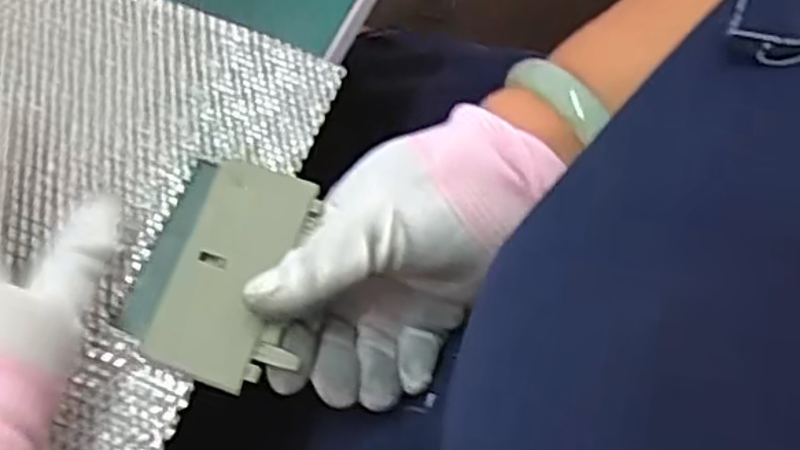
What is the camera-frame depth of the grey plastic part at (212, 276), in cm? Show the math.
Edges: (262, 166), (199, 383)
True size across the view ≈ 8.9 cm
Size in the image = √((262 - 199)² + (383 - 166)²) = 226 px
Focal length ≈ 850 px
Distance = focal length × true size / size in the image = 850 × 8.9 / 226 = 33.5 cm
